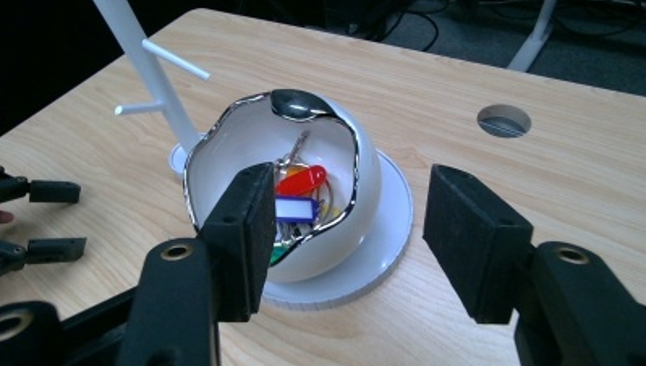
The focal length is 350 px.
Measure the straight-line distance from point <204, 55> to the bowl seen at <361, 175>. Answer in m. Leave out the unit.
0.401
